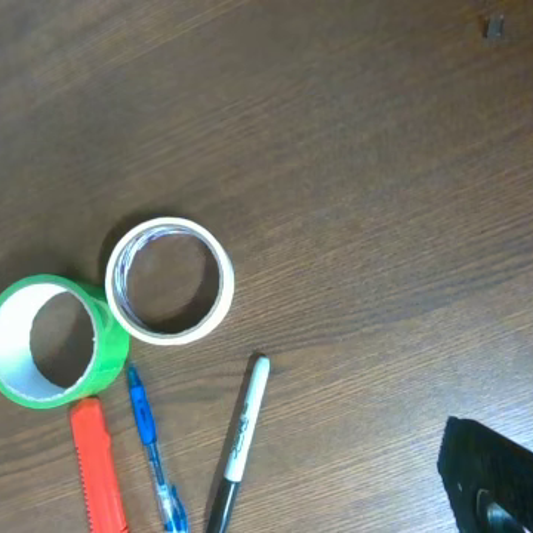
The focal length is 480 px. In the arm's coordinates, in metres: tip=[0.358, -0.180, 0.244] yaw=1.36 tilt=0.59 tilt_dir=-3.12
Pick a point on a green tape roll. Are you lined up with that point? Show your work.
Green tape roll: pixel (21, 382)
Spot straight below the gripper: (272, 364)
Offset right in the picture ≈ -0.175 m
Offset up in the picture ≈ -0.014 m
Picture right, in the arm's axes = (cos(yaw), sin(yaw)) = (cos(1.36), sin(1.36)) = (0.209, 0.978)
Picture up, in the arm's axes = (-sin(yaw), cos(yaw)) = (-0.978, 0.209)
Move = offset right × picture right + offset up × picture up = -0.175 × (0.209, 0.978) + (-0.014) × (-0.978, 0.209) = (-0.023, -0.174) m
Goal = tip + move = (0.358, -0.180) + (-0.023, -0.174) = (0.335, -0.354) m
Length of the move = √((-0.023)² + (-0.174)²) = 0.176 m
Lined up (within 0.02 m)? 0.176 ≥ 0.02, so no
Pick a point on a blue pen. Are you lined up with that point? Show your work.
Blue pen: pixel (166, 490)
Spot straight below the gripper: (272, 364)
Offset right in the picture ≈ -0.075 m
Offset up in the picture ≈ -0.090 m
Picture right, in the arm's axes = (cos(yaw), sin(yaw)) = (cos(1.36), sin(1.36)) = (0.209, 0.978)
Picture up, in the arm's axes = (-sin(yaw), cos(yaw)) = (-0.978, 0.209)
Move = offset right × picture right + offset up × picture up = -0.075 × (0.209, 0.978) + (-0.090) × (-0.978, 0.209) = (0.072, -0.092) m
Goal = tip + move = (0.358, -0.180) + (0.072, -0.092) = (0.430, -0.272) m
Length of the move = √(0.072² + (-0.092)²) = 0.117 m
Lined up (within 0.02 m)? 0.117 ≥ 0.02, so no
